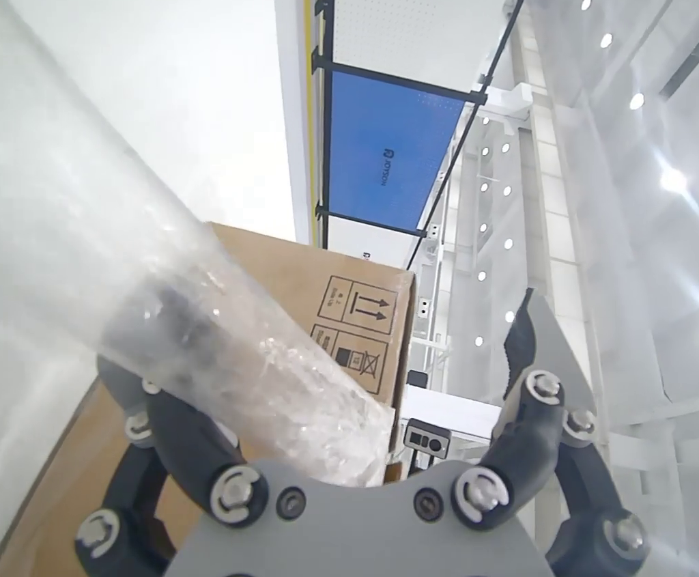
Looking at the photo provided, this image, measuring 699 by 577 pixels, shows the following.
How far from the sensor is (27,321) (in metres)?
0.130

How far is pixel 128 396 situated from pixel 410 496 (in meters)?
0.071

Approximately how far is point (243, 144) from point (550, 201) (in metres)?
6.810

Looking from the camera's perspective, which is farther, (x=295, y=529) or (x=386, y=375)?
(x=386, y=375)

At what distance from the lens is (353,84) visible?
2.170 meters

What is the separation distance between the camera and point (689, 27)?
3541 mm

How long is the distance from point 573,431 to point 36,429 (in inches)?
8.13

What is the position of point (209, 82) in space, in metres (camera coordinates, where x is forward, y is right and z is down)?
(0.202, -0.091, -0.132)

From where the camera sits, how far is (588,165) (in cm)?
551.3

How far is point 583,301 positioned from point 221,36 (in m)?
6.669

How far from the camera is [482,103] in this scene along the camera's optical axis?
2.030 m

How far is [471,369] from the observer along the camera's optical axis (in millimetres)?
6748

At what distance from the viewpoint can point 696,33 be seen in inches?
136.14

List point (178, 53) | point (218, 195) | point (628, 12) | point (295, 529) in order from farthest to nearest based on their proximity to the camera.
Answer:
point (628, 12)
point (218, 195)
point (178, 53)
point (295, 529)

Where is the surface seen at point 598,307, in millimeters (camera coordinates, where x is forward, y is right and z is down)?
(5203, 4134, 328)

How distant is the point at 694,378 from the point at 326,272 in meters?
5.609

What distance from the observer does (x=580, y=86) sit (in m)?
5.543

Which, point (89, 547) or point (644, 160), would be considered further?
point (644, 160)

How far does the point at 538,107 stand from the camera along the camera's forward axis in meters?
6.091

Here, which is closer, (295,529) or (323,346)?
(295,529)

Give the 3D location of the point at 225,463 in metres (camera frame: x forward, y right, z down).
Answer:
(0.069, -0.026, 0.037)

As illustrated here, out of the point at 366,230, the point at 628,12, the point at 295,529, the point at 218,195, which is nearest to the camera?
the point at 295,529

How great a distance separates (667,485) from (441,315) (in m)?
4.444
